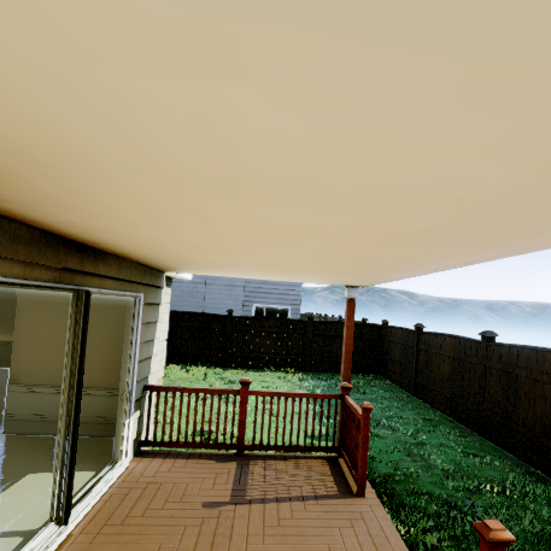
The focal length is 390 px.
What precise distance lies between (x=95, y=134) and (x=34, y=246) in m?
2.02

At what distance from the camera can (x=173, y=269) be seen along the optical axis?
17.9 feet

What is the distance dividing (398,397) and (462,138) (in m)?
11.4

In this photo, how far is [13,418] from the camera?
19.0ft

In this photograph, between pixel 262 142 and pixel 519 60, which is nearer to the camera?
pixel 519 60

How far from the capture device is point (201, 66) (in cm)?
74

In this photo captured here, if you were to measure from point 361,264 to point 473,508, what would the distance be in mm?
3858

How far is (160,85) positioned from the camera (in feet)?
2.69

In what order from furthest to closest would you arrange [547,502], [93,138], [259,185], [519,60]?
[547,502]
[259,185]
[93,138]
[519,60]

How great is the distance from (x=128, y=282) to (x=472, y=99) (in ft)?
14.3

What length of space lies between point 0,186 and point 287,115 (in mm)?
1469

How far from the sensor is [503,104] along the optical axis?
2.42 feet

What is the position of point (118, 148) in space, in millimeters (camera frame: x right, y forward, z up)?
(-449, 1192, 365)

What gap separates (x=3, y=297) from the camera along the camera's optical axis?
1090cm

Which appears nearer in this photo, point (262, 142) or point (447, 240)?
point (262, 142)

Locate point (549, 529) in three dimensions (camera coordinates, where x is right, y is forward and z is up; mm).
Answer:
(3255, 4150, -3024)

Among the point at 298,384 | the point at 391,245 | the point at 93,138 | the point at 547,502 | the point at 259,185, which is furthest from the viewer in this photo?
the point at 298,384

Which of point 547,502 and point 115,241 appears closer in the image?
point 115,241

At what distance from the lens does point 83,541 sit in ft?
10.7

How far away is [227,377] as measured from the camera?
12.8 metres

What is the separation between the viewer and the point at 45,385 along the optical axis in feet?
19.2

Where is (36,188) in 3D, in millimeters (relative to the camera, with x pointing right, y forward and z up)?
(-992, 1744, 359)

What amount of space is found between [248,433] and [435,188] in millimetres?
6826
